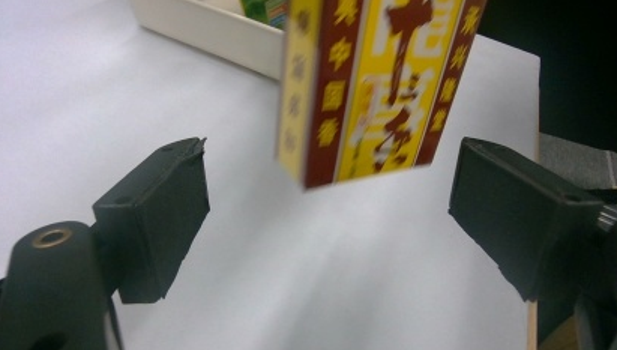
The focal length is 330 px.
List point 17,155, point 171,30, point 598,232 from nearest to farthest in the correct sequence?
point 598,232, point 17,155, point 171,30

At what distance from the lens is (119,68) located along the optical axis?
26.5 cm

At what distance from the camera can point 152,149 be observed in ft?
0.71

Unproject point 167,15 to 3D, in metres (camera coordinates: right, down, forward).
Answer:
(-0.118, -0.133, 0.270)

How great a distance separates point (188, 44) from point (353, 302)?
0.862 feet

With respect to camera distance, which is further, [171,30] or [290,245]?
[171,30]

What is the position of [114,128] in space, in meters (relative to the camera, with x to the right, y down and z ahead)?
(-0.133, -0.032, 0.223)

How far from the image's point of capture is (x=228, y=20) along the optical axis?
243 mm

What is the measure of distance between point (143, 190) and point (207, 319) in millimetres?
105

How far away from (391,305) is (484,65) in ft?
0.95

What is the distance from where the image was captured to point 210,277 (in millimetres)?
167

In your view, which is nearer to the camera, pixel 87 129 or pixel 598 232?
pixel 598 232

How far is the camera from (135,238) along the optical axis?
69mm

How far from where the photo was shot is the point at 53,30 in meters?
0.29

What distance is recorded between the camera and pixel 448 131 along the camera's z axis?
0.27 m

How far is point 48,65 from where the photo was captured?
0.26m

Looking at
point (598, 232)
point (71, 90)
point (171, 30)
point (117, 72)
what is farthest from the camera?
point (171, 30)

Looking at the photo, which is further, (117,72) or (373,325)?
(117,72)

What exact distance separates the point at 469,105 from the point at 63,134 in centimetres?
31.9

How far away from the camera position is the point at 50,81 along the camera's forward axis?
0.803 feet

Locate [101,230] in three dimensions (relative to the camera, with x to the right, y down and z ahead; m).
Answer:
(-0.044, 0.012, 0.068)

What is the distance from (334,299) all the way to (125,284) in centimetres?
11.6

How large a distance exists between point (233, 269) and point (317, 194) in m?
0.07
